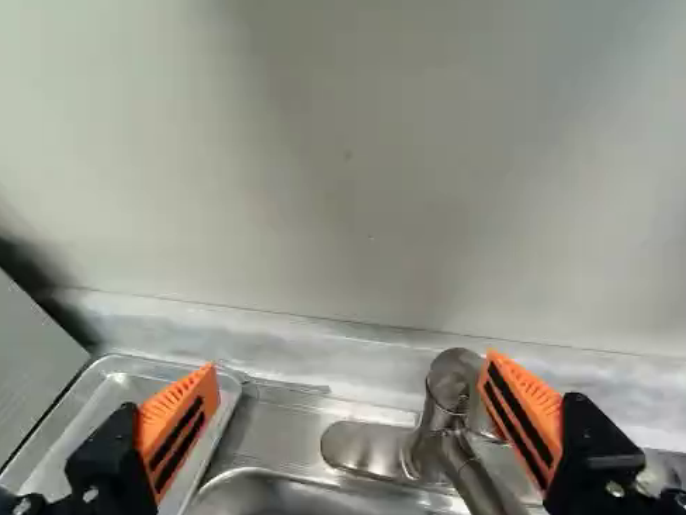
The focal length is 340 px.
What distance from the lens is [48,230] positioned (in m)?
0.40

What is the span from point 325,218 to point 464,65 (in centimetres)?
15.5

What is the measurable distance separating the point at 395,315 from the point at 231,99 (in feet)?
0.85

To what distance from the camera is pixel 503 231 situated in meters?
0.28

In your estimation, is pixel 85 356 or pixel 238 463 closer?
pixel 238 463

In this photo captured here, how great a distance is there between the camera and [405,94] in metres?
0.23

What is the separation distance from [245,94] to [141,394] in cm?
42.2

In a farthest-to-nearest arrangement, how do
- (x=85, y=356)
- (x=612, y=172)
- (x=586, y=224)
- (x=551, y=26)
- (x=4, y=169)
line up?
(x=85, y=356) → (x=4, y=169) → (x=586, y=224) → (x=612, y=172) → (x=551, y=26)

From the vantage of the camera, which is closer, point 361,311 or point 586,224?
point 586,224

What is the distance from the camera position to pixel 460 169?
257 mm

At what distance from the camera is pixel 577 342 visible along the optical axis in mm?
345

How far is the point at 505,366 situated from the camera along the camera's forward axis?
15.6 centimetres

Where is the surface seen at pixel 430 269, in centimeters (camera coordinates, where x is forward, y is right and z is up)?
(32.4, 8.5, -1.3)

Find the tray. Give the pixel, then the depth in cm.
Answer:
(117, 383), 46.5 cm

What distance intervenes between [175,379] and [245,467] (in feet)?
0.56

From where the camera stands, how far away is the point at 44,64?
27.4cm

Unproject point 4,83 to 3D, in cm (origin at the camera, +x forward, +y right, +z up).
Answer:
(29.1, -28.3, 14.5)

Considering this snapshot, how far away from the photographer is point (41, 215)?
391 millimetres
